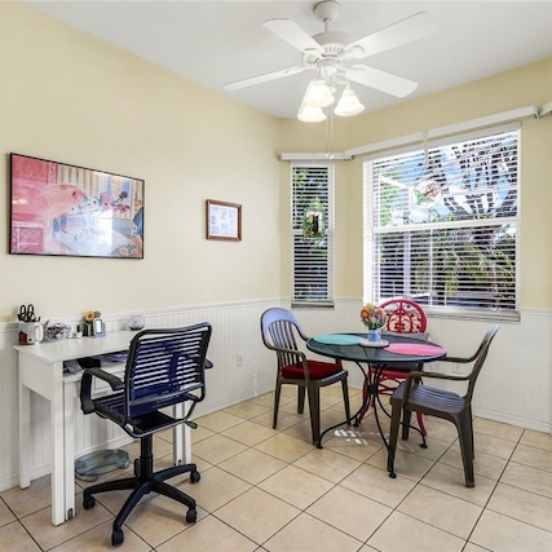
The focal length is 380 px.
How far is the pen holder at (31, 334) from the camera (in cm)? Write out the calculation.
Endpoints: (18, 333), (44, 333)
Real span ≈ 15.2 cm
Span in pixels = 44 - 18 = 26 px
Depth = focal length · real span / span in pixels = 380 · 15.2 / 26 = 222.2 cm
